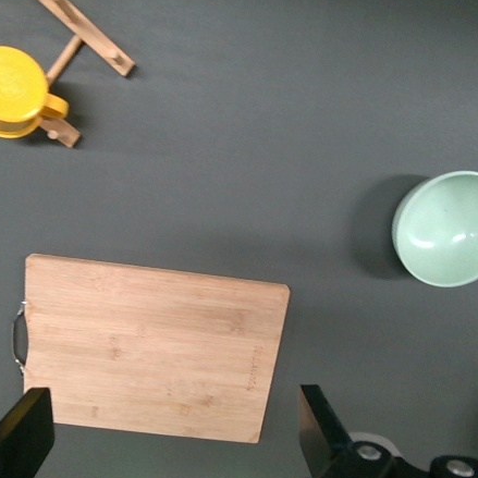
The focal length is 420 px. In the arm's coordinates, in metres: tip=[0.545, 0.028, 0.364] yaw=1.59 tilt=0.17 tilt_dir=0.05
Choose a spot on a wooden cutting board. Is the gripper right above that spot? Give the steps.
Wooden cutting board: pixel (146, 350)
Where the gripper would land: (192, 228)
Gap right in the image ≈ -0.066 m
Gap up in the image ≈ -0.160 m
Image right, in the arm's axes = (cos(yaw), sin(yaw)) = (cos(1.59), sin(1.59)) = (-0.019, 1.000)
Image up, in the arm's axes = (-sin(yaw), cos(yaw)) = (-1.000, -0.019)
Move = gap right × image right + gap up × image up = -0.066 × (-0.019, 1.000) + (-0.160) × (-1.000, -0.019) = (0.161, -0.063) m
Goal = tip + move = (0.545, 0.028) + (0.161, -0.063) = (0.706, -0.035) m
Length of the move = √(0.161² + (-0.063)²) = 0.173 m
Lined up (within 0.02 m)? 0.173 ≥ 0.02, so no
